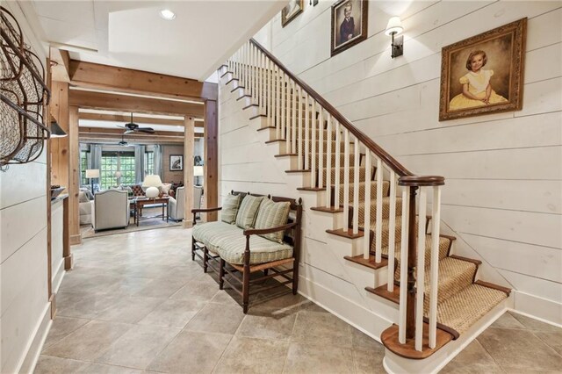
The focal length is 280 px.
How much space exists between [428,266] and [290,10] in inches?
170

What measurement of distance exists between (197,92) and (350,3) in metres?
2.61

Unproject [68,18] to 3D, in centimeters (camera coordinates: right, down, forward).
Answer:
(-159, -126, 207)

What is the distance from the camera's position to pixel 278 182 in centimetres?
302

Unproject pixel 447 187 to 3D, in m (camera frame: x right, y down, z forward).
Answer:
(1.57, 0.00, 2.61)

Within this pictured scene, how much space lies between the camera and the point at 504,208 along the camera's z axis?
7.47 ft

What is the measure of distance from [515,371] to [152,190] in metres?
6.48

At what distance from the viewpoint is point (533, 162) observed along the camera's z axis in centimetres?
212

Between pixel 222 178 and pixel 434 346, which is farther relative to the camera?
pixel 222 178

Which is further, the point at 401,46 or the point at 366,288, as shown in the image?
the point at 401,46

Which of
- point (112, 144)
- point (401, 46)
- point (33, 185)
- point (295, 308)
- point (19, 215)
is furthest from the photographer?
point (112, 144)

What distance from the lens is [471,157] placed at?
244 cm

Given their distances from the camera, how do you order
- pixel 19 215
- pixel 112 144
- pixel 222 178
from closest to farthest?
pixel 19 215 < pixel 222 178 < pixel 112 144

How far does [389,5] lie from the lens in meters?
3.07

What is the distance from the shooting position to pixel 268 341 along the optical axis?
194 cm

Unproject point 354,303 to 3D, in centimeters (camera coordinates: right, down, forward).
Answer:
(57, 90, 214)

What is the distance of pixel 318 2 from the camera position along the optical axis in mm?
3979

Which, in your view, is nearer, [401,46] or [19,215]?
[19,215]

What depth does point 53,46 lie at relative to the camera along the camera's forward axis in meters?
2.45

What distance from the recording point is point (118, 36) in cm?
287

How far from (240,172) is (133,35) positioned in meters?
1.94

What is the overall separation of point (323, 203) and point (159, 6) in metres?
2.19

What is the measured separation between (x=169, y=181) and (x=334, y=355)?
1237 cm
